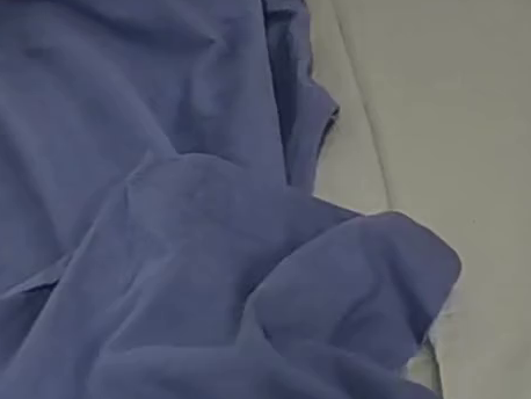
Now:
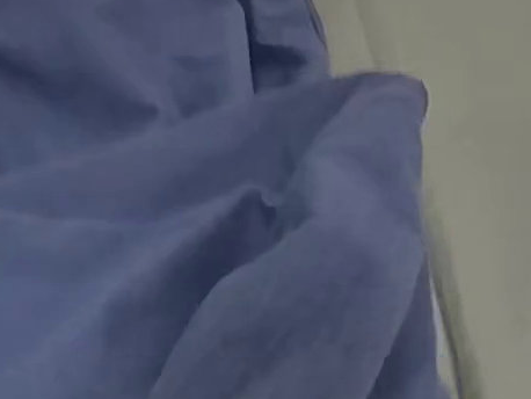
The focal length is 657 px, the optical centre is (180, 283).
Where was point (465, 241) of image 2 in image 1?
[384, 89]
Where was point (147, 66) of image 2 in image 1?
[210, 23]
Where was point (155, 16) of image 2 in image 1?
out of view
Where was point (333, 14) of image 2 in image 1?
out of view
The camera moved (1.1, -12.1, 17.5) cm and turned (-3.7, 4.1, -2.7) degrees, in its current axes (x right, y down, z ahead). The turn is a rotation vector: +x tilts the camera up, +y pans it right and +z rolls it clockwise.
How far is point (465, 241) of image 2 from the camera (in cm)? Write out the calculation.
Match in image 1: (384, 89)
Lens distortion: too large to triangulate
Estimated depth: about 19.5 cm
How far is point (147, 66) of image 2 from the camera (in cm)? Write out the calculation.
Match in image 1: (210, 23)
Lens distortion: too large to triangulate
Estimated depth: about 23.4 cm
